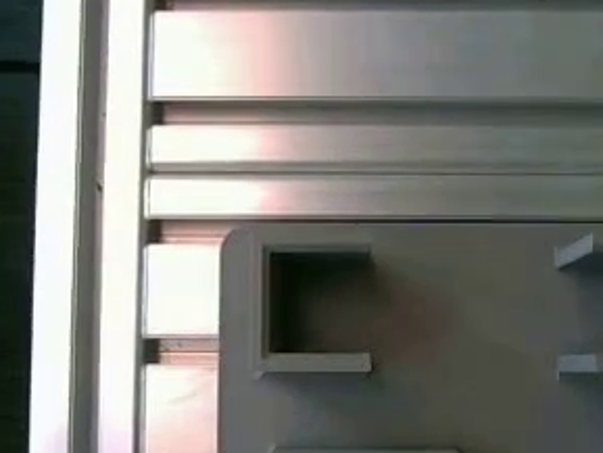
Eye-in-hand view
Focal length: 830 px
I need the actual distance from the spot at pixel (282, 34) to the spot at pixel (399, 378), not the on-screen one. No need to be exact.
12 centimeters

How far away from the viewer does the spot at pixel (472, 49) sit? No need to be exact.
28 centimeters

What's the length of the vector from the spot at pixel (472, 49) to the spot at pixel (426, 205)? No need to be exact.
6 centimeters

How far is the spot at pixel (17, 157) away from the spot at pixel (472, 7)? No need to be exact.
98 centimeters

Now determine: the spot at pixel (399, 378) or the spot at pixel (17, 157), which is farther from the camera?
the spot at pixel (17, 157)

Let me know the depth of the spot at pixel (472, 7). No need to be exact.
29 centimeters

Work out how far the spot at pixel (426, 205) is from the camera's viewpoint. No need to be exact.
27 centimeters

